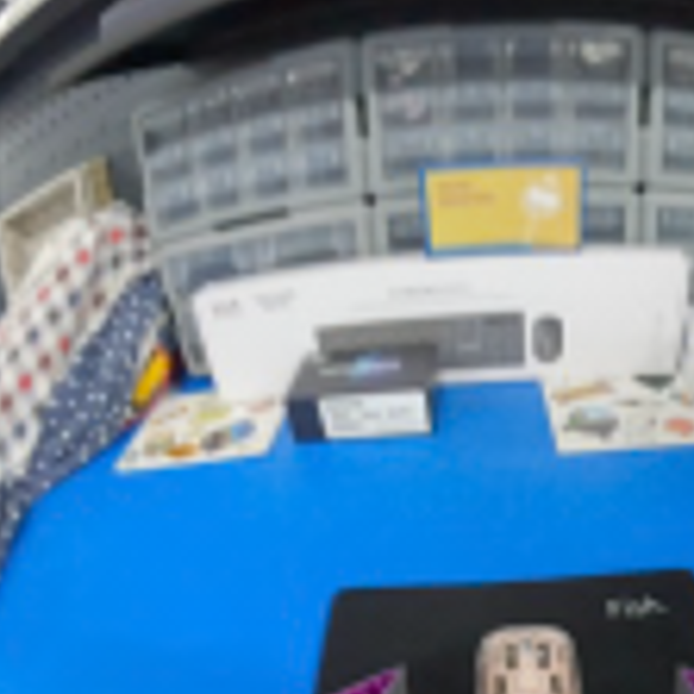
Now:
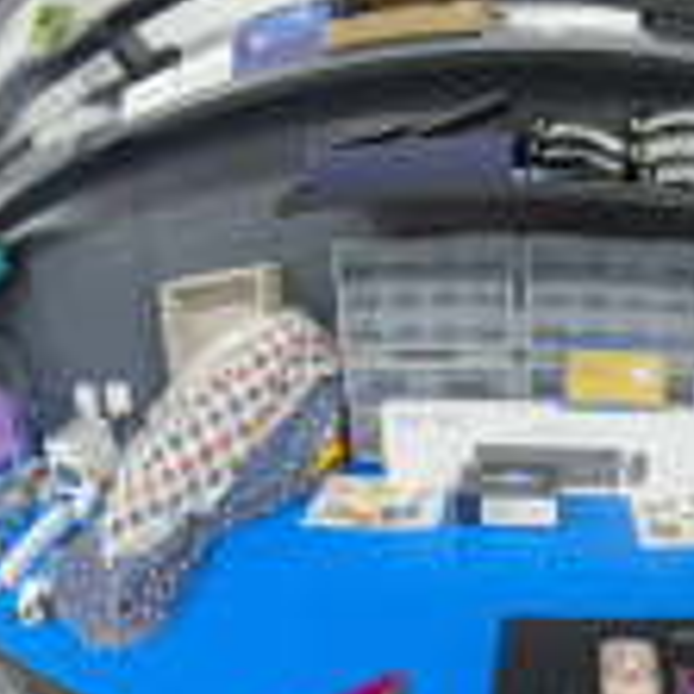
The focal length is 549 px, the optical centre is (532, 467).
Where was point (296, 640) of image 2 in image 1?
[86, 645]
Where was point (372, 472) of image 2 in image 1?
[204, 386]
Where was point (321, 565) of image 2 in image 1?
[125, 527]
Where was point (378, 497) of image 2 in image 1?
[207, 419]
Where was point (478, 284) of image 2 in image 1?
[308, 112]
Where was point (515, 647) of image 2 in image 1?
[354, 640]
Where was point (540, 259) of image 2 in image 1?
[387, 64]
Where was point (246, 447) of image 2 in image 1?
[50, 382]
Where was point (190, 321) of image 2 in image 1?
[28, 252]
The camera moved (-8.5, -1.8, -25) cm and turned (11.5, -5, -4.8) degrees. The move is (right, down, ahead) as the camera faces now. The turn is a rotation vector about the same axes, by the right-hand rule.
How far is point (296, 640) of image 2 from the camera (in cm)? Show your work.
Match in image 1: (86, 645)
Lens distortion: too large to triangulate
Depth ≈ 56.3 cm
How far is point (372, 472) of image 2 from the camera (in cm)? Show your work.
Match in image 1: (204, 386)
Lens distortion: too large to triangulate
Depth ≈ 92.1 cm
